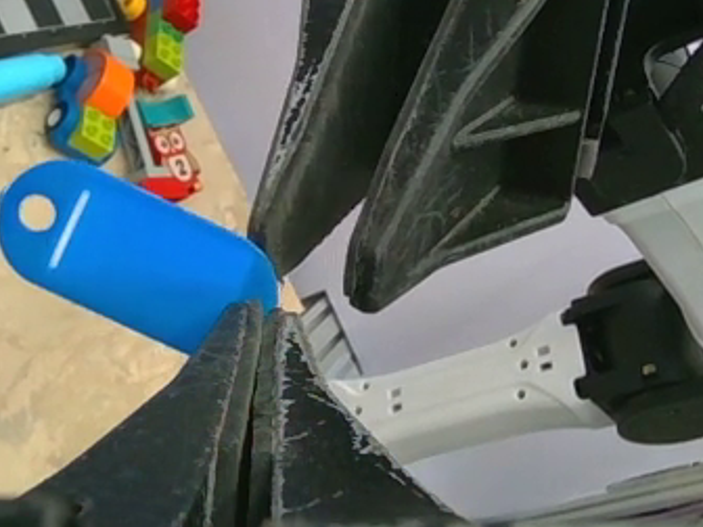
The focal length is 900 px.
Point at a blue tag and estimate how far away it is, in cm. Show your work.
Location: (109, 247)
Endpoints: (108, 316), (163, 199)
Span in the image = sqrt((163 - 108)^2 + (316 - 199)^2) = 129 px
Actual span: about 2.1 cm
Depth = focal length * actual span / span in the image = 900 * 2.1 / 129 = 14.7 cm
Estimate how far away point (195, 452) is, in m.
0.084
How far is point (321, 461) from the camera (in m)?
0.083
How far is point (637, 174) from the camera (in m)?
0.343
